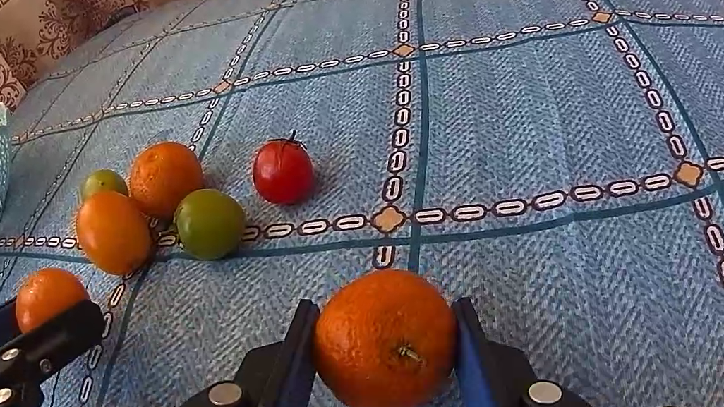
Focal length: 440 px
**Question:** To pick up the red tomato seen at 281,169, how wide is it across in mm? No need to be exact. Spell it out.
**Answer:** Twenty-six millimetres

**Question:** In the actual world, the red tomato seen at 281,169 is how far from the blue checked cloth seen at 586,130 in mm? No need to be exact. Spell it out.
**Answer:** One hundred thirty-five millimetres

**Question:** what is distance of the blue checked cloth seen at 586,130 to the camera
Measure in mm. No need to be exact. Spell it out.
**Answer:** One hundred seventy-nine millimetres

